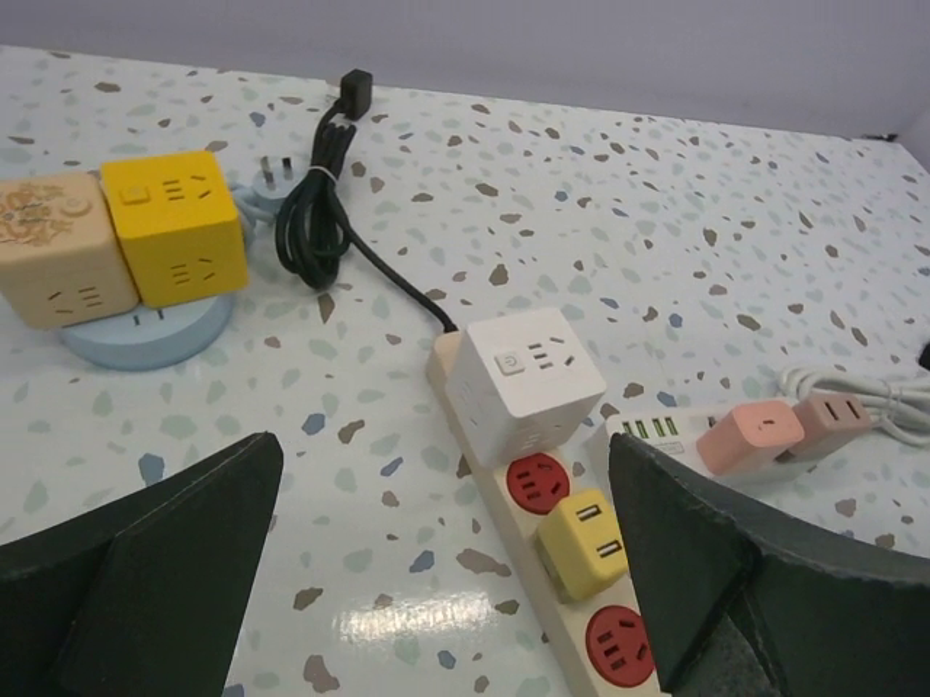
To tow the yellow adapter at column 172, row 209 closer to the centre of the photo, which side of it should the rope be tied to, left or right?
right
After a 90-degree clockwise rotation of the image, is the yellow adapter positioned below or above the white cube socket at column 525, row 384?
above
